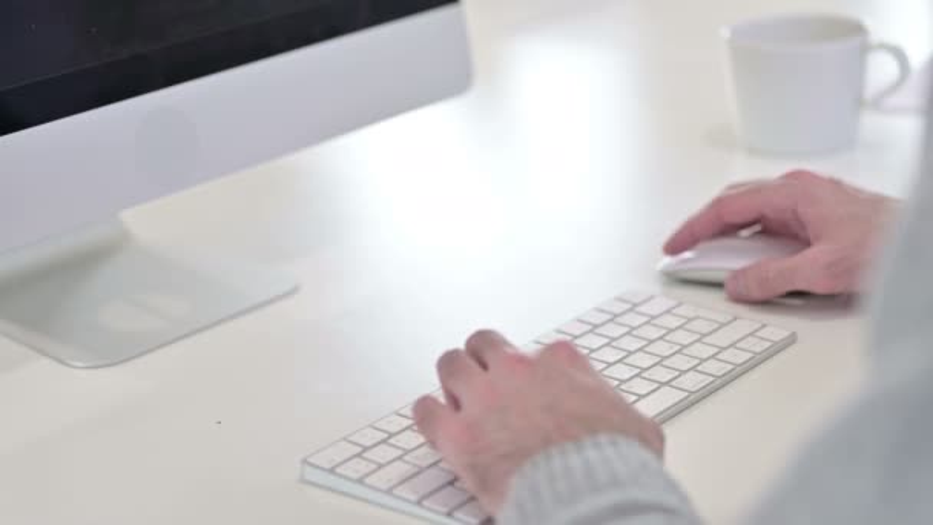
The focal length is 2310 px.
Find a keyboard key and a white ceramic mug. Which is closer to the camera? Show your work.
Keyboard key: at (424, 484), depth ≈ 128.4 cm
White ceramic mug: at (803, 80), depth ≈ 174.2 cm
Depths: 128.4 < 174.2
Answer: keyboard key
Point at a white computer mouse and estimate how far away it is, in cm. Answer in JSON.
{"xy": [726, 257], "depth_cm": 152.6}
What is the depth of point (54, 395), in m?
1.444
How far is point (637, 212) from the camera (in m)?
1.670
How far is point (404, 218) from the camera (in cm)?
169.5
